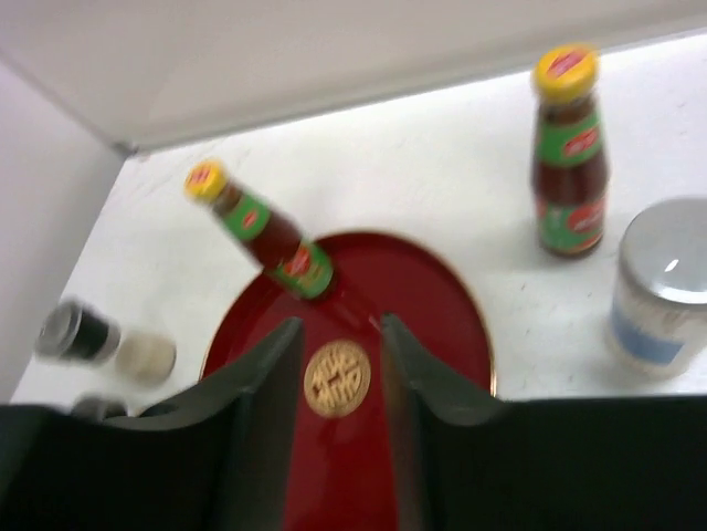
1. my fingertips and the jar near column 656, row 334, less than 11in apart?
Yes
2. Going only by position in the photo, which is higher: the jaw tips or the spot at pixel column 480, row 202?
The spot at pixel column 480, row 202 is higher in the photo.
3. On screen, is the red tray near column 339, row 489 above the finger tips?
No.
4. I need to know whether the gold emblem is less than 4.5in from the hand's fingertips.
No
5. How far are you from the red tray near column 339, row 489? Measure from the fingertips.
10.9in away.
